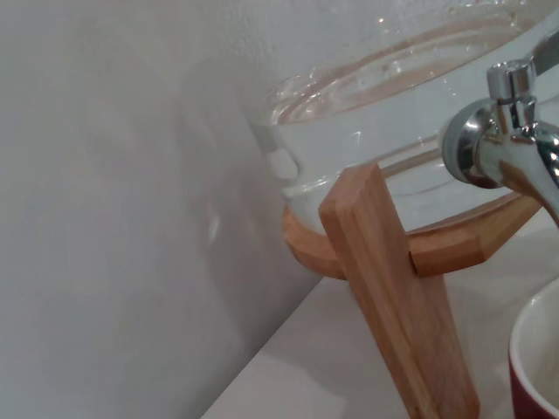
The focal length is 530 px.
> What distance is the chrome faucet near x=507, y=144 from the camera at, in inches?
6.9 in.
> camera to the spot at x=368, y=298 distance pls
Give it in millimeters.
195 mm.
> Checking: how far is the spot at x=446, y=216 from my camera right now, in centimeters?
21.8 cm.
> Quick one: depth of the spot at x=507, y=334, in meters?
0.290 m.
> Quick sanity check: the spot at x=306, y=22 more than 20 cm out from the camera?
Yes.
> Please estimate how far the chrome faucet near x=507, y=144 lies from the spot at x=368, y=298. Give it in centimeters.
7.1 cm.
